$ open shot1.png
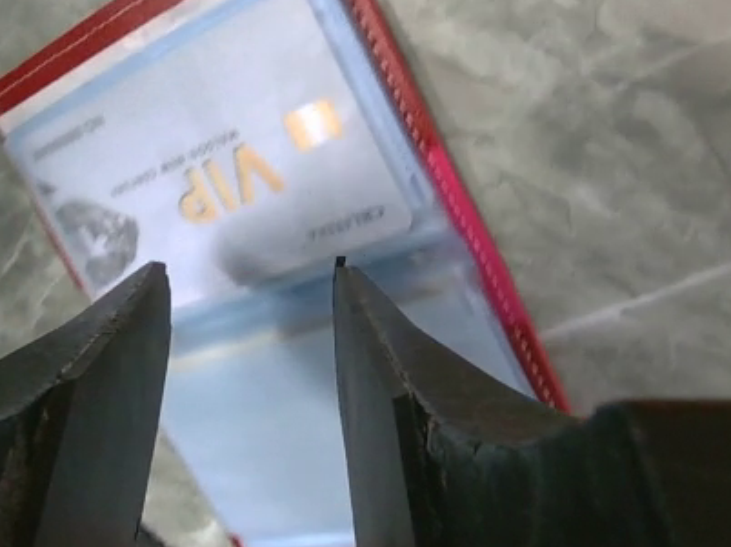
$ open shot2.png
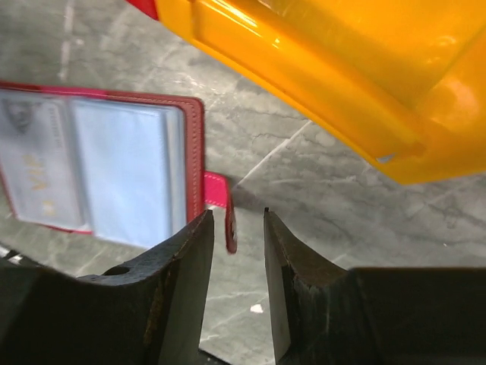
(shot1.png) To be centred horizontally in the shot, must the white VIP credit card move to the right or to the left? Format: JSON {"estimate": "right"}
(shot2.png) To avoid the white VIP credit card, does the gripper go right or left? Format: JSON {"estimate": "right"}
